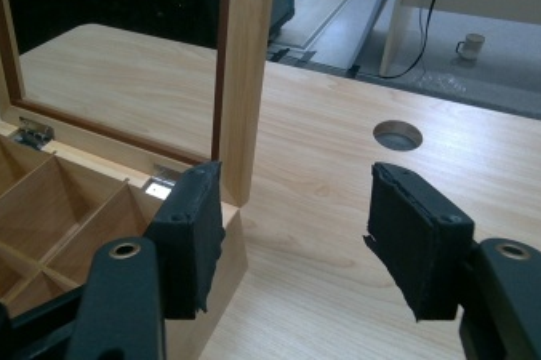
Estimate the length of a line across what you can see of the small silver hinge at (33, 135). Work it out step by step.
Actual span ≈ 2.0 cm
Edges: (29, 146), (38, 122)
Apparent span = √((38 − 29)² + (146 − 122)²) = 26 px
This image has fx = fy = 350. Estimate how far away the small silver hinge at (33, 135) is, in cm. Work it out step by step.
Distance from the camera = focal length × actual span ÷ apparent span = 350 × 2.0 ÷ 26 = 26.9 cm
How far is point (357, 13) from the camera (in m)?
2.150
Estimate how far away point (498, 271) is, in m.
0.061
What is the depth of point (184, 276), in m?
0.073
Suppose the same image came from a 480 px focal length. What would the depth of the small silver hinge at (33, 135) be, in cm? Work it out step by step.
Distance from the camera = focal length × actual span ÷ apparent span = 480 × 2.0 ÷ 26 = 36.9 cm
